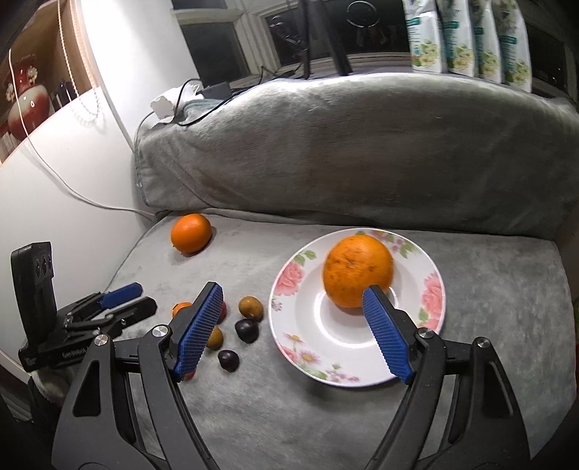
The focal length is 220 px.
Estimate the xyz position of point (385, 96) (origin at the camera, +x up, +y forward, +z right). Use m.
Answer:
(0.132, 0.180, 0.095)

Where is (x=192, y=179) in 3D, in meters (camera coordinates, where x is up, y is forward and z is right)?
(0.094, 0.399, -0.193)

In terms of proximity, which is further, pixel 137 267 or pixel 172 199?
pixel 172 199

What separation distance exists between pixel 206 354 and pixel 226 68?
1008 mm

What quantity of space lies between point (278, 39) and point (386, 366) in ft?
3.872

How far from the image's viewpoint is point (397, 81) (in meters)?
0.171

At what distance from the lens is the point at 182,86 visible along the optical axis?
1.038 ft

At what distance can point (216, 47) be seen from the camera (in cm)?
66.1

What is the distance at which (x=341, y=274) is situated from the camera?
0.662 ft

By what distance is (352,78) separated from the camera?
19.5 centimetres

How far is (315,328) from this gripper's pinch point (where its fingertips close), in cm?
10.9

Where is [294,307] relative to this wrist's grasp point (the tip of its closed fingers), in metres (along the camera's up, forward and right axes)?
(-0.048, 0.097, 0.002)

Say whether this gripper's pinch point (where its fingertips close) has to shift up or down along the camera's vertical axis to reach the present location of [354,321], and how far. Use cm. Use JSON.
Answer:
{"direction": "down", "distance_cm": 6.0}

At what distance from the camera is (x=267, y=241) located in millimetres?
335

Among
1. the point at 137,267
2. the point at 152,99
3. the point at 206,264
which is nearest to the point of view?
the point at 206,264

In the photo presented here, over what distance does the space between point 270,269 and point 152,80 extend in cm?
57.4

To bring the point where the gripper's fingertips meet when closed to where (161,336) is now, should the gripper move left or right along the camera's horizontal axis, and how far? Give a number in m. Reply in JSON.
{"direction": "left", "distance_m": 0.050}

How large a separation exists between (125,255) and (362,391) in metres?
0.549

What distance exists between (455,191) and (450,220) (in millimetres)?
46

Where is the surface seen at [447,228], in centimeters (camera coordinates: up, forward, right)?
(-0.1, 25.2, 21.6)

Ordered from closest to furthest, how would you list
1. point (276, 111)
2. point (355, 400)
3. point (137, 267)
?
point (355, 400) → point (276, 111) → point (137, 267)

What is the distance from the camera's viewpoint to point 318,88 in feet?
0.688

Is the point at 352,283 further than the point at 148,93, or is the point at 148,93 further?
the point at 148,93

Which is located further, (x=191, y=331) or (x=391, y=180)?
(x=391, y=180)

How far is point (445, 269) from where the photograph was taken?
21.4 centimetres

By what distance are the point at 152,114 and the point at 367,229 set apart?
0.550 m

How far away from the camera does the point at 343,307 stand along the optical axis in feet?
0.732
